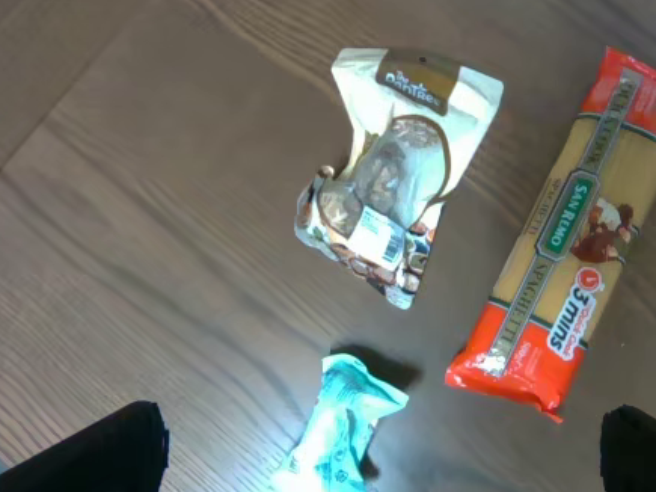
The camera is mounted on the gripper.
If you tore the picture into two strips with a vertical tear separating the teal packet seen at (x=320, y=473) from the red spaghetti packet seen at (x=518, y=362), which strip would the teal packet seen at (x=320, y=473) be on, the right or left strip? Format: JSON
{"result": "left"}
Pushing a blind up over this picture from the bottom, which disappears first: the red spaghetti packet seen at (x=518, y=362) or the teal packet seen at (x=320, y=473)? Format: JSON
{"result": "the teal packet"}
If a spotlight sweeping sideways lit the red spaghetti packet seen at (x=518, y=362) first and then the teal packet seen at (x=320, y=473), which way was it moving, right or left? Format: JSON
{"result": "left"}
If the photo were rotated 90 degrees clockwise, which would be further right: the red spaghetti packet seen at (x=518, y=362) or the teal packet seen at (x=320, y=473)? Format: JSON
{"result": "the red spaghetti packet"}
